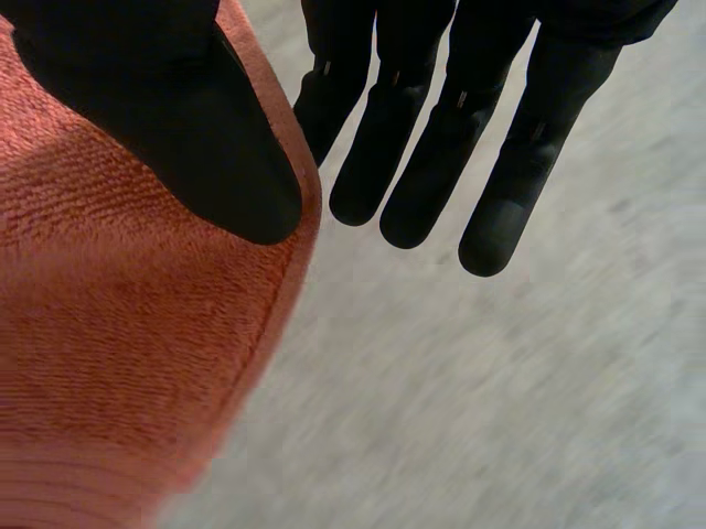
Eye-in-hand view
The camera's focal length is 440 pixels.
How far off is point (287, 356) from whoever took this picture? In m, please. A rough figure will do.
0.48
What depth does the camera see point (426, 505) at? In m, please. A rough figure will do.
0.48
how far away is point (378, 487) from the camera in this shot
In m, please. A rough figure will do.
0.48
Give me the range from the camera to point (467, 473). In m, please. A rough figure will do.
0.49
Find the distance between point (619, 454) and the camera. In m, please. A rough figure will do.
0.52
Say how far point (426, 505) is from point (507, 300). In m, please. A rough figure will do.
0.25
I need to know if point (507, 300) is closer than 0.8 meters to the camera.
yes
